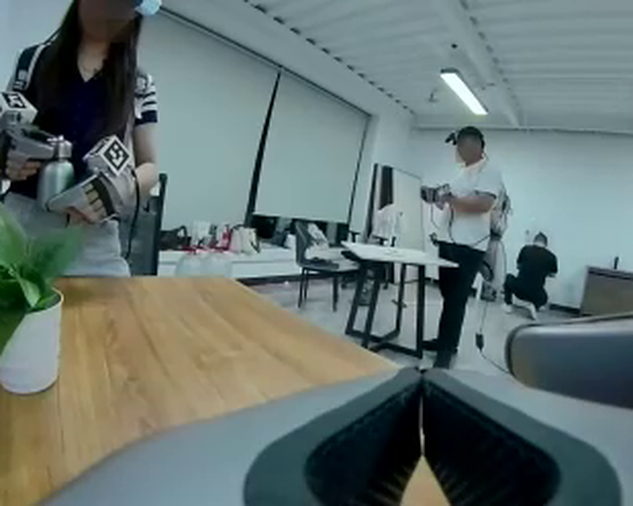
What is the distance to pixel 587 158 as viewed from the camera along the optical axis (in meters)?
2.928

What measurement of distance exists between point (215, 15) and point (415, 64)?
91.72 inches

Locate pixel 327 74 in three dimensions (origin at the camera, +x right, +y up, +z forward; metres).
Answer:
(0.038, 2.319, 3.708)

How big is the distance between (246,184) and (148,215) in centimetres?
154.0

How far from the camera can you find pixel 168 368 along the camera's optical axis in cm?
43.3

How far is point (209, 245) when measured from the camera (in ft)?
11.150

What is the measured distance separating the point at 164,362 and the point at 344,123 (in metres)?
4.484

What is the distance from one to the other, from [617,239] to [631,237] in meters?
0.198

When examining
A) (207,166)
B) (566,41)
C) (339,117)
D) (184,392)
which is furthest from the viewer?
(339,117)

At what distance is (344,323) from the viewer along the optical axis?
2853 mm

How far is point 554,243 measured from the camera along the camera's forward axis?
3.334 m

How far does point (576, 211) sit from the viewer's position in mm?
3085

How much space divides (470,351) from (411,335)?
536mm

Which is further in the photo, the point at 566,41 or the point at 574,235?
the point at 574,235

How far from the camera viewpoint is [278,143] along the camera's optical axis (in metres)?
3.842

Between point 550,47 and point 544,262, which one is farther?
point 544,262

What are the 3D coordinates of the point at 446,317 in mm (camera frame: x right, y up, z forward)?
(968, -520, 2222)

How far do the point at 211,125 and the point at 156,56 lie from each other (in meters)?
0.898

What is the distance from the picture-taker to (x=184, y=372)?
16.98 inches

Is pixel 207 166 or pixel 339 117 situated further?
pixel 339 117

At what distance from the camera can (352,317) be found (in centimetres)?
257.7

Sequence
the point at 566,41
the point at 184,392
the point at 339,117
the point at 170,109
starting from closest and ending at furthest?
the point at 184,392, the point at 566,41, the point at 170,109, the point at 339,117

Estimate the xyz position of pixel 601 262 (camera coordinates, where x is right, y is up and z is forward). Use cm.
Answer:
(360.1, -22.7, 288.0)
